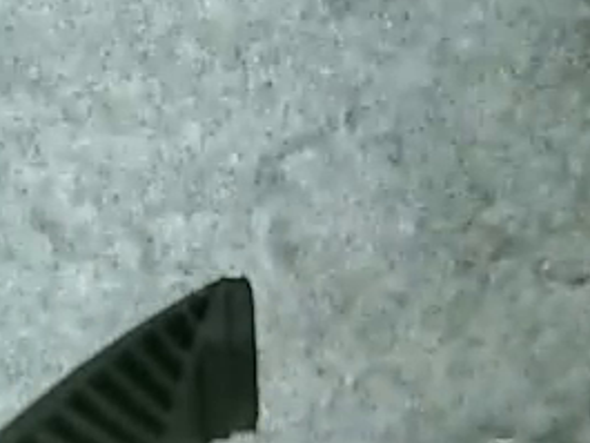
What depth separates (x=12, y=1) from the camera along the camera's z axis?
16.7cm

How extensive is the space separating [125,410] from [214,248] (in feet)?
0.264

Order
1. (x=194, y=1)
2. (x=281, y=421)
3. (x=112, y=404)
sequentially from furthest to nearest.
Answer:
1. (x=281, y=421)
2. (x=194, y=1)
3. (x=112, y=404)

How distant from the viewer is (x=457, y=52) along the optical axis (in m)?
0.171

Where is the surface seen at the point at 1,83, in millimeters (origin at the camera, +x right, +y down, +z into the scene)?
(-51, -24, 173)

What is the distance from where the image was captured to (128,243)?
0.186 meters

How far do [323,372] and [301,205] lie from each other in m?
0.036

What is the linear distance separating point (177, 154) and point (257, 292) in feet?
0.102

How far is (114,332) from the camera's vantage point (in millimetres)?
194

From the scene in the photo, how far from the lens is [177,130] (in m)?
0.177

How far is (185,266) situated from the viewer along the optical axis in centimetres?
18.8

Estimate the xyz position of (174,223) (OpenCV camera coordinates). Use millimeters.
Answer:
(-22, 0, 184)

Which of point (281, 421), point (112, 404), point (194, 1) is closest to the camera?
point (112, 404)

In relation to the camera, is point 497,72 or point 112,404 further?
point 497,72

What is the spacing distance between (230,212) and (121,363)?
72 millimetres

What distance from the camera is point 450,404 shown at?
0.202 metres

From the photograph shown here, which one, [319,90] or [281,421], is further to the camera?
[281,421]

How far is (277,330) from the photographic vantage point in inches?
7.64

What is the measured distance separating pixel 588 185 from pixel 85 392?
0.107 meters

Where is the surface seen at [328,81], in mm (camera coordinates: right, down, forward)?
(6, -24, 173)

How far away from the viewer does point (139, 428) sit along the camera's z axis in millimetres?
105
